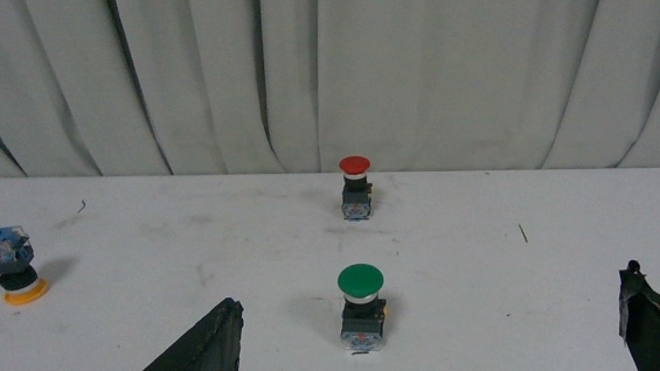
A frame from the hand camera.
Toward the green button located at column 359, row 280, does the red button located at column 354, row 166 need to move up or down in the image?
=> down
In terms of width, is the green button located at column 359, row 280 larger than 2.7 inches? Write 1 for yes and 0 for no.
=> 0
Does moving the red button located at column 354, row 166 to where the green button located at column 359, row 280 is mean moving it farther from the camera or closer to the camera?
=> closer
